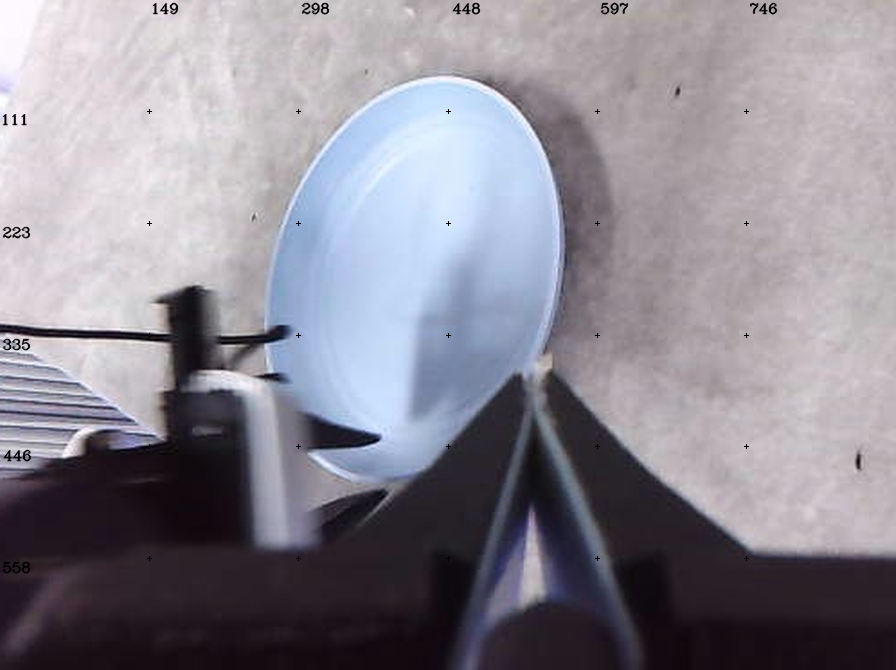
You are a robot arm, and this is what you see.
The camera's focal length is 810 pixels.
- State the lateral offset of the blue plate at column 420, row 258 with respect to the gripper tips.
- 6.1cm left
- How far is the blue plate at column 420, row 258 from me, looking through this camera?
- About 42.8cm
